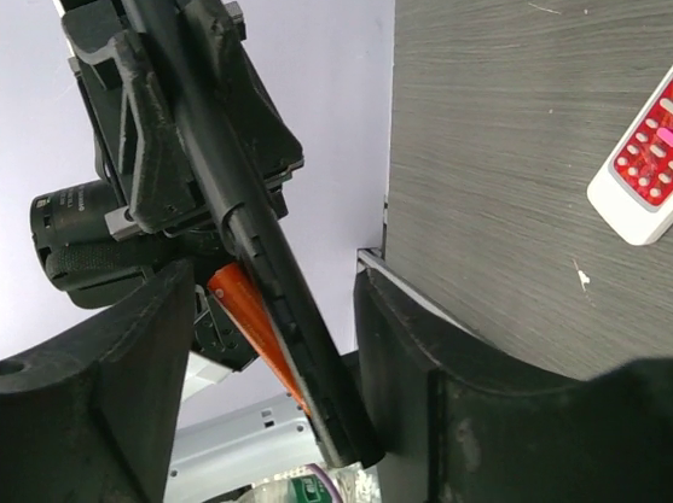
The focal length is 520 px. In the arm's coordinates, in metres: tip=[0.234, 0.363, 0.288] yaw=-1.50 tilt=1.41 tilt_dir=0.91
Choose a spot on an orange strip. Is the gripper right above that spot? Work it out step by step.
Orange strip: pixel (247, 310)
Spot straight below the gripper: right of the image
Gap right in the image: about 0.022 m, ignoring height (the point only appears left of the landing spot because of the viewpoint)
Gap up in the image: about -0.004 m
Image right, in the arm's axes = (cos(yaw), sin(yaw)) = (cos(-1.50), sin(-1.50)) = (0.071, -0.997)
Image up, in the arm's axes = (-sin(yaw), cos(yaw)) = (0.997, 0.071)
Move = gap right * image right + gap up * image up = 0.022 * (0.071, -0.997) + (-0.004) * (0.997, 0.071) = (-0.002, -0.022) m
Target = tip + move = (0.234, 0.363) + (-0.002, -0.022) = (0.232, 0.341) m
Length of the move = sqrt((-0.002)^2 + (-0.022)^2) = 0.022 m
Lined up (within 0.02 m)? 0.022 >= 0.02, so no
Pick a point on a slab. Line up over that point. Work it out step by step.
Slab: pixel (306, 346)
Spot straight below the gripper: right of the image
Gap right in the image: about 0.041 m, ignoring height (the point only appears left of the landing spot because of the viewpoint)
Gap up in the image: about -0.006 m
Image right, in the arm's axes = (cos(yaw), sin(yaw)) = (cos(-1.50), sin(-1.50)) = (0.071, -0.997)
Image up, in the arm's axes = (-sin(yaw), cos(yaw)) = (0.997, 0.071)
Move = gap right * image right + gap up * image up = 0.041 * (0.071, -0.997) + (-0.006) * (0.997, 0.071) = (-0.003, -0.041) m
Target = tip + move = (0.234, 0.363) + (-0.003, -0.041) = (0.231, 0.322) m
Length of the move = sqrt((-0.003)^2 + (-0.041)^2) = 0.041 m
Lined up before the move (within 0.02 m)? 0.041 >= 0.02, so no
